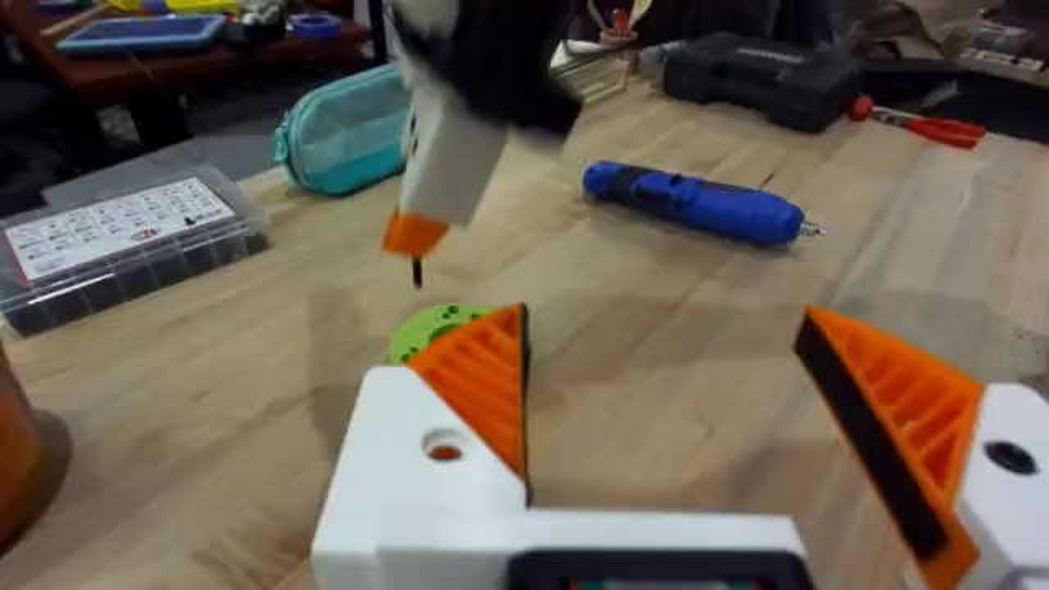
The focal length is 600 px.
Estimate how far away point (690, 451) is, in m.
0.36
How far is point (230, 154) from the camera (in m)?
1.48
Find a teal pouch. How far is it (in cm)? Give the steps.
Location: (345, 131)
Endpoints: (326, 86), (366, 186)
Span in pixels = √((366 - 326)² + (186 - 86)²) = 108 px
Real span ≈ 10.2 cm
Depth = focal length · real span / span in pixels = 600 · 10.2 / 108 = 56.7 cm
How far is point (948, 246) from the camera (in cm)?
55.5
